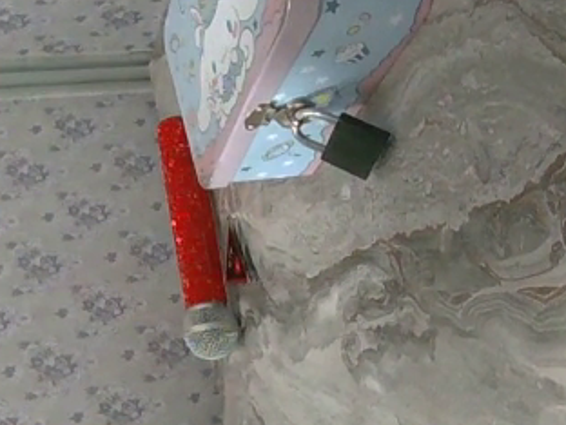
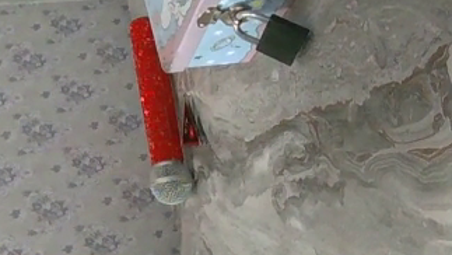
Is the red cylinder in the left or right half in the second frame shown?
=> left
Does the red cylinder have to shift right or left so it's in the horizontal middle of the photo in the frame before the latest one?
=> right
